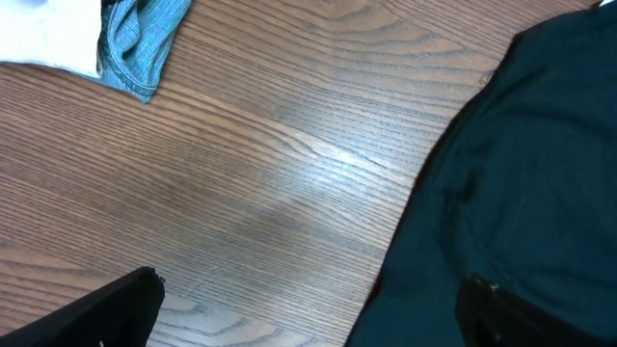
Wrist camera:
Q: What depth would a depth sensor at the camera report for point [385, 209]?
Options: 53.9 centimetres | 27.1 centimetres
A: 27.1 centimetres
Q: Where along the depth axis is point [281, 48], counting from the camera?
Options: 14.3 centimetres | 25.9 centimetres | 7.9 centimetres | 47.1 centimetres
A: 25.9 centimetres
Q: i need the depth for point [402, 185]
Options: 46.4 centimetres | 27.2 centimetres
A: 27.2 centimetres
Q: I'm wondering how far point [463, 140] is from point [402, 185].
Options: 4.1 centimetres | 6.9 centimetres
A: 6.9 centimetres
